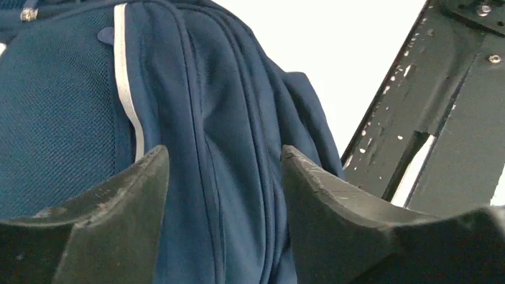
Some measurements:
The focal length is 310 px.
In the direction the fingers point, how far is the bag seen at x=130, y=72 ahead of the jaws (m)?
about 0.071 meters
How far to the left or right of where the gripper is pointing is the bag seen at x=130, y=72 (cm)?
6.3 centimeters to the left
